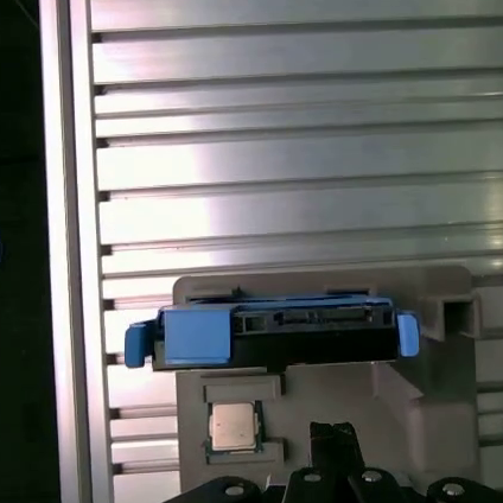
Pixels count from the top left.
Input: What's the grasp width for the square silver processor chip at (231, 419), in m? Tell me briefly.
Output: Measured across, the square silver processor chip at (231, 419) comes to 0.034 m.
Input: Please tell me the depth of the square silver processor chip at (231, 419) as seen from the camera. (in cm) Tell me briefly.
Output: The square silver processor chip at (231, 419) appears at a camera distance of 32.7 cm.
